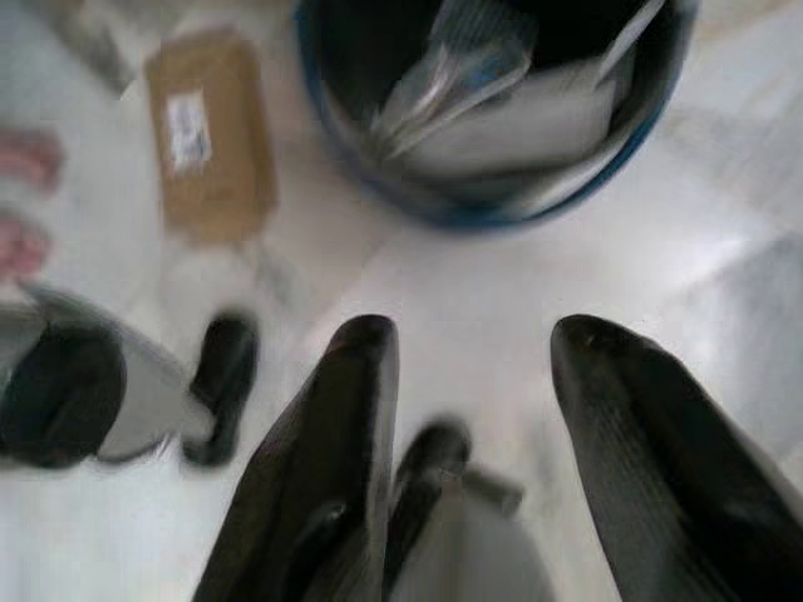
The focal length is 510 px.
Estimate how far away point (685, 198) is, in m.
0.620
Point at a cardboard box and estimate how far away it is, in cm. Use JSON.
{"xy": [216, 162], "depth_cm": 64.6}
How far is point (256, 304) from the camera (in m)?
0.652
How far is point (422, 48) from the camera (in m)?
0.508
